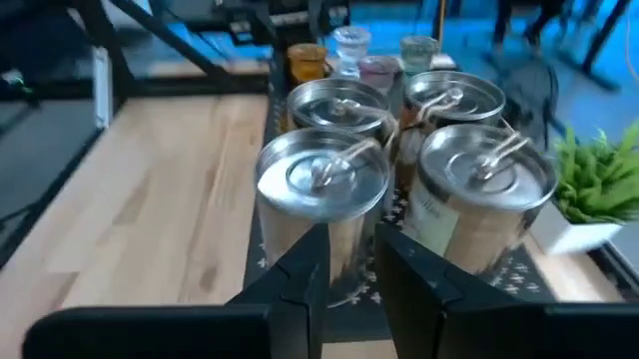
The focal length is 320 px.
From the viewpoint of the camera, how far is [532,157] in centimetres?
19.5

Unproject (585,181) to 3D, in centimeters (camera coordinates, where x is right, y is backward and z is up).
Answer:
(27.0, -33.3, -0.3)

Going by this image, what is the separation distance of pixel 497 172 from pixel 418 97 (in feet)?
0.30

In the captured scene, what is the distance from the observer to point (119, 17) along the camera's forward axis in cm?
62.2

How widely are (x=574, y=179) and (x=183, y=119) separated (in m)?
0.62

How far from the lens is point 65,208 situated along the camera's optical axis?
1.483 feet

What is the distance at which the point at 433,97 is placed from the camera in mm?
250

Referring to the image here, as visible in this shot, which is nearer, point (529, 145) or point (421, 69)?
point (529, 145)

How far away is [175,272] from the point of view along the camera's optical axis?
0.38 metres

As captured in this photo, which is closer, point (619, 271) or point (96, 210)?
point (619, 271)

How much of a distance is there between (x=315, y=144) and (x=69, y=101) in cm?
73.2

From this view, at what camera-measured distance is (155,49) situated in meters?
0.80

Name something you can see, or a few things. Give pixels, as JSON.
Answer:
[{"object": "silver holders", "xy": [351, 263]}]

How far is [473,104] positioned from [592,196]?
0.20 m

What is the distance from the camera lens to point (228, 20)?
0.46 metres

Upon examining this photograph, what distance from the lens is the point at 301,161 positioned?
0.588ft

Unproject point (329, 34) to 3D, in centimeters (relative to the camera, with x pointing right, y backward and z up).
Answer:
(0.7, -47.1, 21.1)

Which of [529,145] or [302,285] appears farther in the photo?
[529,145]
